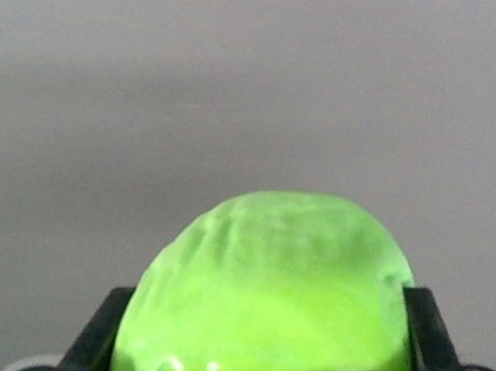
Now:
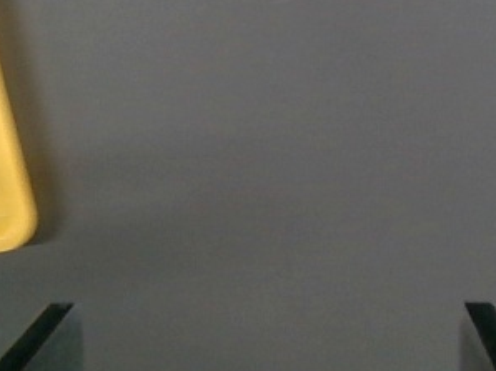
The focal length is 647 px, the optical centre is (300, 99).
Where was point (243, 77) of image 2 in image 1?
[139, 176]
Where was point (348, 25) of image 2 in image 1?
[257, 144]
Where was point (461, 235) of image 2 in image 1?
out of view
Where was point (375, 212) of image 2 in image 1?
hidden
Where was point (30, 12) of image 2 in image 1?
out of view
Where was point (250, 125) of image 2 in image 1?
[139, 227]
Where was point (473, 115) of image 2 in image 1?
hidden
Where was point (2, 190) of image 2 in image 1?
out of view
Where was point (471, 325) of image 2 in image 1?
on the gripper
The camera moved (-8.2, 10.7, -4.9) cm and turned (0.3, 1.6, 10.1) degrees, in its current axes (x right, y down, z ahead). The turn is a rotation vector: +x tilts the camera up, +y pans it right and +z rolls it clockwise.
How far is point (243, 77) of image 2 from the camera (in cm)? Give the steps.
In image 1: (139, 176)
Lens distortion: small
With the camera's turn undone = (139, 176) rotated by (-0.3, -1.6, -10.1) degrees = (136, 209)
Parallax in y = 209 - 77 = 132 px
Pixels from centre = 209 - 99 = 110 px
Depth = (focal length * move down - pixels from centre * move ahead) / parallax = (647 * 10.7 - 110 * (-4.9)) / 132 = (6922.9 - (-539)) / 132 = 7461.9 / 132 = 56.5 cm
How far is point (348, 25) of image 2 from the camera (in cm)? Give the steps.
In image 1: (257, 144)
Lens distortion: small
With the camera's turn undone = (257, 144) rotated by (-0.3, -1.6, -10.1) degrees = (248, 156)
Parallax in y = 156 - 25 = 131 px
Pixels from centre = 156 - 99 = 57 px
Depth = (focal length * move down - pixels from centre * move ahead) / parallax = (647 * 10.7 - 57 * (-4.9)) / 131 = (6922.9 - (-279.3)) / 131 = 7202.2 / 131 = 55.0 cm
